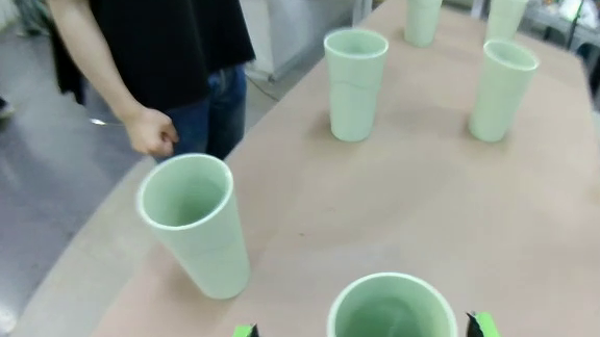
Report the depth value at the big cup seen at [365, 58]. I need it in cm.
45.7 centimeters
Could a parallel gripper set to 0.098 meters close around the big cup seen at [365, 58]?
yes
